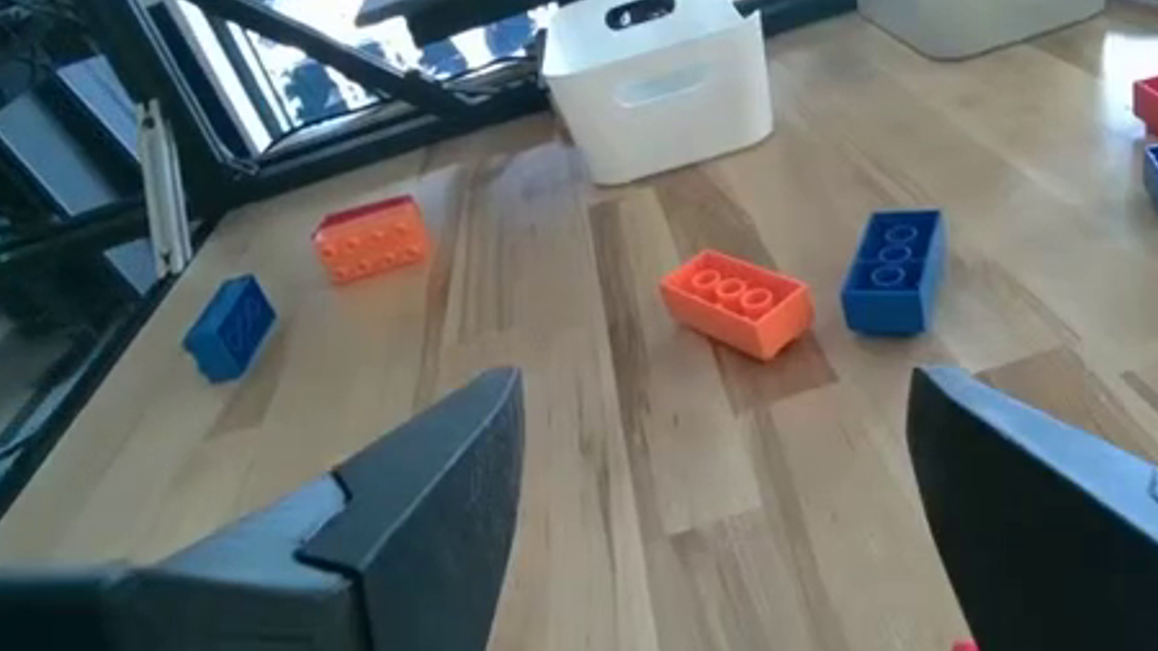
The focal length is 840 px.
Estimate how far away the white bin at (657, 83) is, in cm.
50.9
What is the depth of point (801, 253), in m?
0.416
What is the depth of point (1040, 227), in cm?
37.9
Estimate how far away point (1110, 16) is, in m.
0.557
